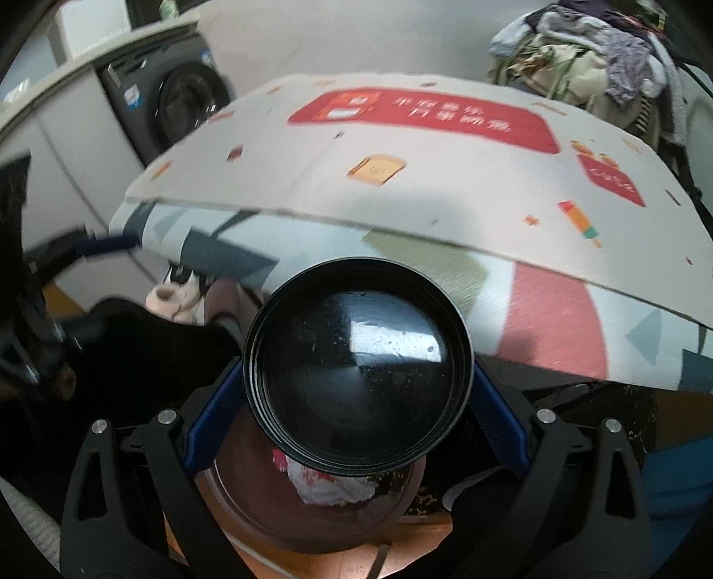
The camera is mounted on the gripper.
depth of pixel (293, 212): 21.2 cm.
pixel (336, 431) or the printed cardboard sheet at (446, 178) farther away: The printed cardboard sheet at (446, 178).
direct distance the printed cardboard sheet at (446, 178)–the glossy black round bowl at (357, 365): 17.5 cm.
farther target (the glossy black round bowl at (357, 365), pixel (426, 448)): The glossy black round bowl at (357, 365).
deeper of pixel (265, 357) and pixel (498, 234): Pixel (498, 234).
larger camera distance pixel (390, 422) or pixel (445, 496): Pixel (445, 496).
